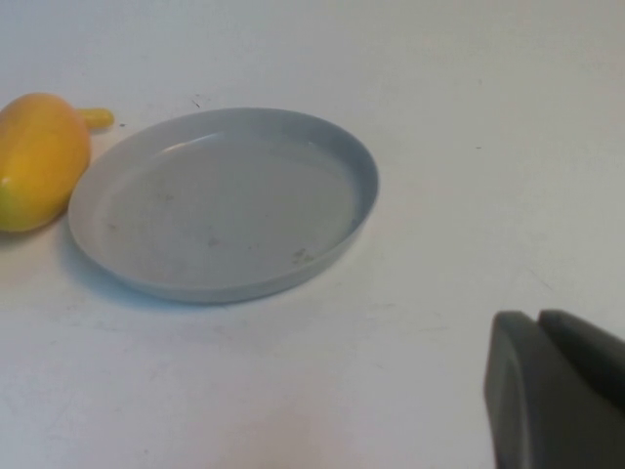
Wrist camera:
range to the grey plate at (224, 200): 37 centimetres
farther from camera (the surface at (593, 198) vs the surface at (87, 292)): the surface at (593, 198)
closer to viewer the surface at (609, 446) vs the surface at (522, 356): the surface at (609, 446)
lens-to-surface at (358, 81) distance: 49 centimetres
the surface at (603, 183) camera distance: 38 centimetres
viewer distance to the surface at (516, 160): 40 centimetres
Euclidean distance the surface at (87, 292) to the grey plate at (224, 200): 10 centimetres
